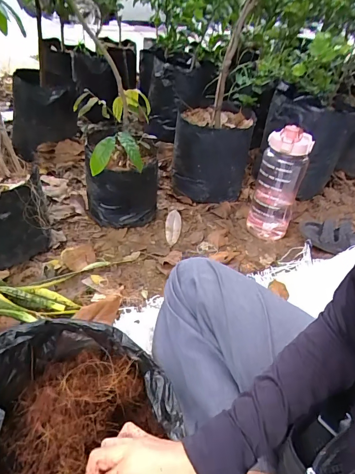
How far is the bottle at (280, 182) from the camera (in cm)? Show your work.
Edge pixels: (295, 125), (261, 239)
True span ≈ 31.8 cm
Span in the image = √((295 − 261)² + (239 − 125)²) = 119 px
Focal length ≈ 350 px
Depth = focal length × true span / span in the image = 350 × 31.8 / 119 = 93.5 cm
